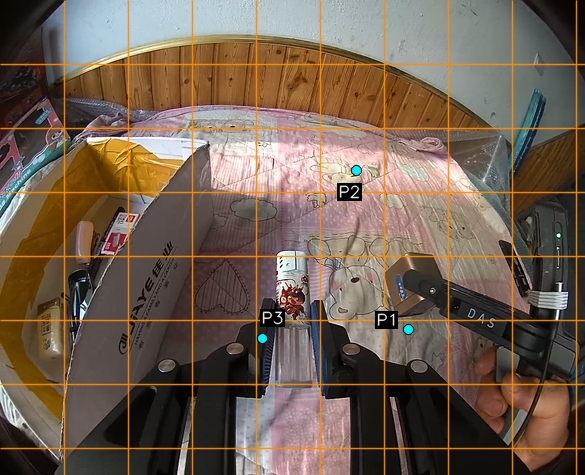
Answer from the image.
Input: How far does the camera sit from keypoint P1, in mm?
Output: ~247 mm
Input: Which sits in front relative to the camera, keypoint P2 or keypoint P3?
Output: Keypoint P3
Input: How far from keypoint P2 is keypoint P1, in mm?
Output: ~332 mm
